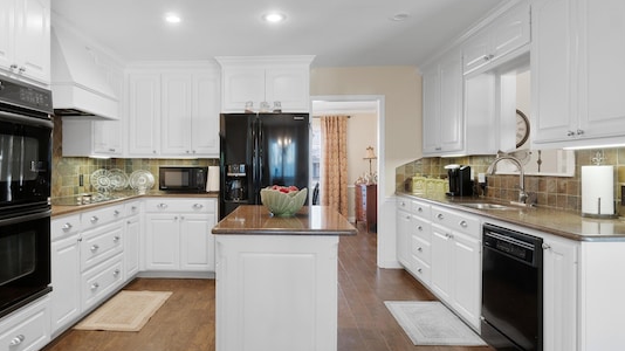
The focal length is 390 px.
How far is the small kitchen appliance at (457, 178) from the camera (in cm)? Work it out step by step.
Edge pixels: (459, 164), (459, 197)
True span ≈ 32.5 cm
Span in pixels = 197 - 164 = 33 px
Distance = focal length · true span / span in pixels = 390 · 32.5 / 33 = 384.1 cm
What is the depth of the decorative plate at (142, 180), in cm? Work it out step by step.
Edge pixels: (129, 180), (155, 180)
True span ≈ 32.2 cm
Span in pixels = 155 - 129 = 26 px
Distance = focal length · true span / span in pixels = 390 · 32.2 / 26 = 483.0 cm
